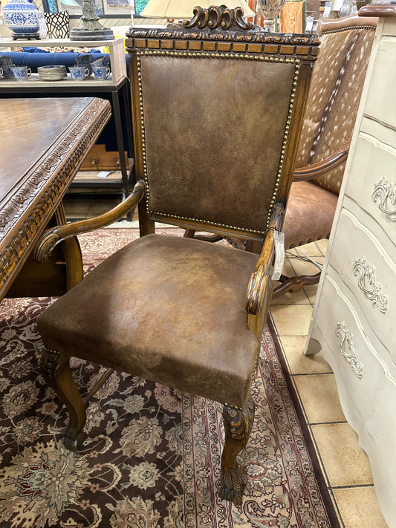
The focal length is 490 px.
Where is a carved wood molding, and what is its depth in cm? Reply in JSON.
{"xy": [224, 41], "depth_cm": 137.0}
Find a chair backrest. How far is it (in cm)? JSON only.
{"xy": [218, 119], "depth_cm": 145.1}
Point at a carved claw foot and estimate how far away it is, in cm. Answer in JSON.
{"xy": [233, 448], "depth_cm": 132.2}
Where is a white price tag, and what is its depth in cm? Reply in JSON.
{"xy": [278, 255], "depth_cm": 134.3}
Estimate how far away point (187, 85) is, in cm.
143.7
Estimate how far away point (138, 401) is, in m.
1.733
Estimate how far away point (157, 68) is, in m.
1.441
